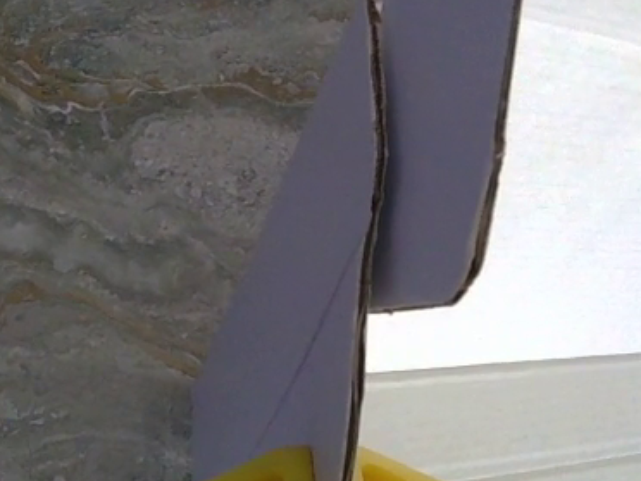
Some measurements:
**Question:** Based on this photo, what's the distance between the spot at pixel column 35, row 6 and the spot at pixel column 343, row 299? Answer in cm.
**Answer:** 21.1 centimeters

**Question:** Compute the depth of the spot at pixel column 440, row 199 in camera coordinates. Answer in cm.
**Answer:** 7.3 centimeters

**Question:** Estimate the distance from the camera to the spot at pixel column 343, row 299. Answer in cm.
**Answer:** 8.4 centimeters

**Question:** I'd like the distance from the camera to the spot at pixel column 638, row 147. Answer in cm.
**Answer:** 14.9 centimeters

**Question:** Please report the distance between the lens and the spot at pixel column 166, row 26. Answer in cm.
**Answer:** 26.0 centimeters

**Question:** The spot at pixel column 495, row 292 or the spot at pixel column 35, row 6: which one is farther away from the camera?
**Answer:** the spot at pixel column 35, row 6

